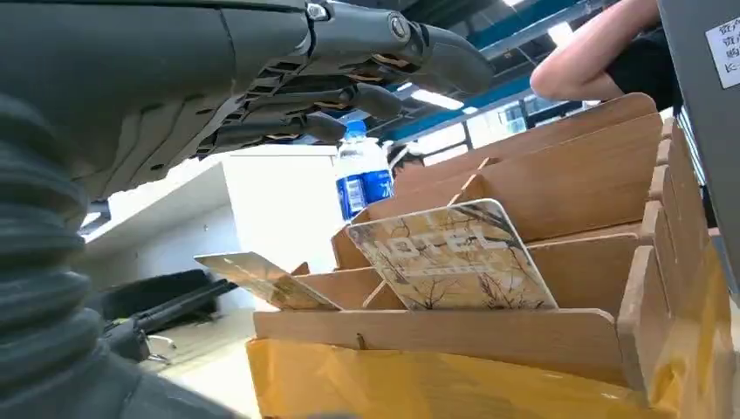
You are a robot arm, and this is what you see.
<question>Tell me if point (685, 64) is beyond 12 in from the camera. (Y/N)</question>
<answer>N</answer>
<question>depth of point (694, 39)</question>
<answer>I'd say 7 in.</answer>
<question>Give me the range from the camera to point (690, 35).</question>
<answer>I'd estimate 7 in.</answer>
